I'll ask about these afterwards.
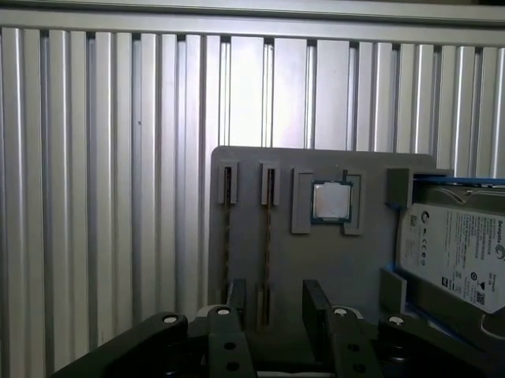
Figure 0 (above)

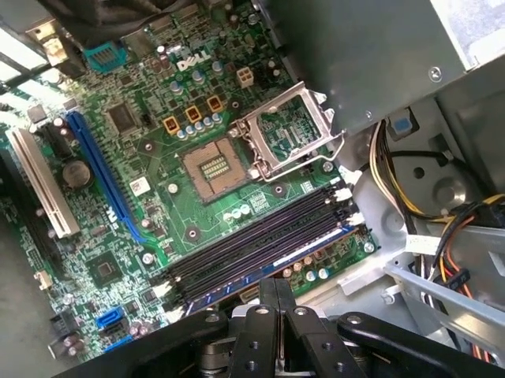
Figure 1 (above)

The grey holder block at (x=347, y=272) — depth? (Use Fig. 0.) About 0.287 meters.
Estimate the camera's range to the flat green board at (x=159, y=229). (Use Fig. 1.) About 0.240 meters.
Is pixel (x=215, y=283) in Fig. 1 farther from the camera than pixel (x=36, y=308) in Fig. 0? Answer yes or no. No.
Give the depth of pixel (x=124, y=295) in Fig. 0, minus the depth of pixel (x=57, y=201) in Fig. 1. 0.064 meters.
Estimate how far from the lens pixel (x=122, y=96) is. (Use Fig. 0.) About 0.279 meters.
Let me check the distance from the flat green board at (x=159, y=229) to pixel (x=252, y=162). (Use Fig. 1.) About 0.089 meters.
